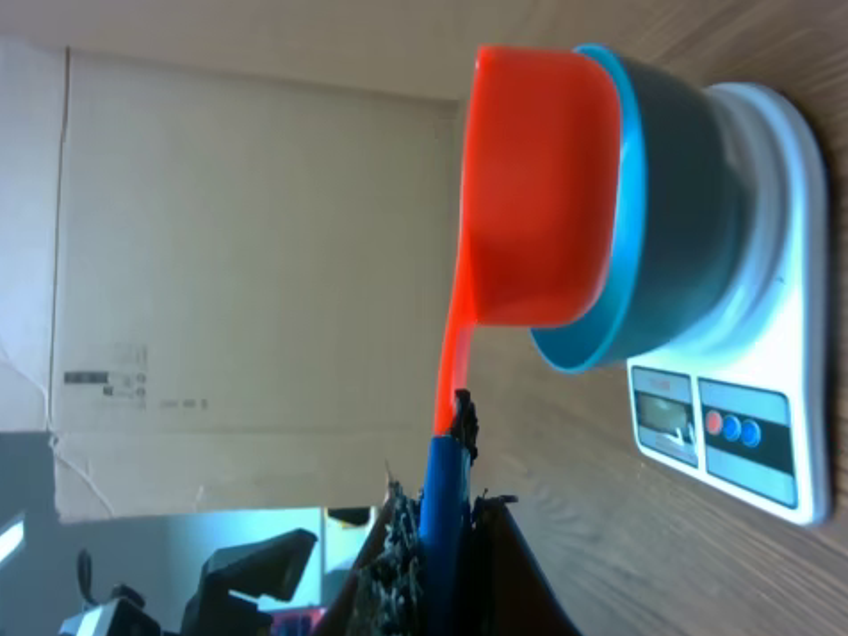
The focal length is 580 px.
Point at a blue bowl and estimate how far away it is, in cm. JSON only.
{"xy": [677, 187], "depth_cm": 23.4}
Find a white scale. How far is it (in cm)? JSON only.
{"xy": [725, 385], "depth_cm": 30.4}
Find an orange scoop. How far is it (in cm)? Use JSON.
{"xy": [544, 113], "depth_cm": 10.7}
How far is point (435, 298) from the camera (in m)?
1.11
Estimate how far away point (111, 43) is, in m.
0.85
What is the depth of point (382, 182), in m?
1.06
